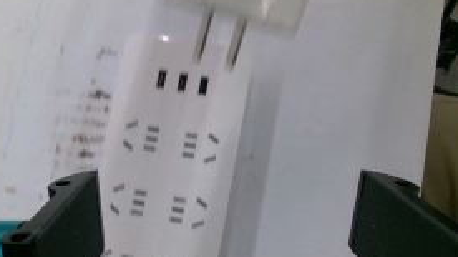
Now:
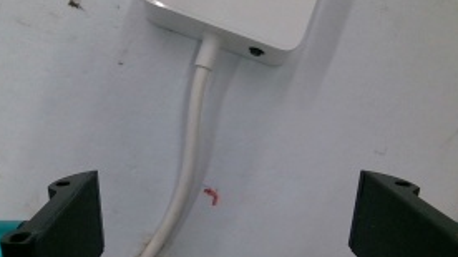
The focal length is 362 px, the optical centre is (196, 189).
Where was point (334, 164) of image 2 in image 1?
out of view
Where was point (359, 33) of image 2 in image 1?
out of view
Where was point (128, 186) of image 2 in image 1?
out of view
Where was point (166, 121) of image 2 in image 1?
out of view
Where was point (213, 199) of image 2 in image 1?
out of view
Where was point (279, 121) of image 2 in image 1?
out of view
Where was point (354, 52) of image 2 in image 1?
out of view
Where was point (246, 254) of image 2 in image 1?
out of view
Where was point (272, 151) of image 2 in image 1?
out of view
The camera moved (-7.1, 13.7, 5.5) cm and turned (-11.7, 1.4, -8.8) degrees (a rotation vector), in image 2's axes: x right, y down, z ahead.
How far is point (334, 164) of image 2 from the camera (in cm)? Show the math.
In image 1: out of view, so can't triangulate
Depth by eye ≈ 21.2 cm
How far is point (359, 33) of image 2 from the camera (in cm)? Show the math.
In image 1: out of view, so can't triangulate
Depth by eye ≈ 20.5 cm
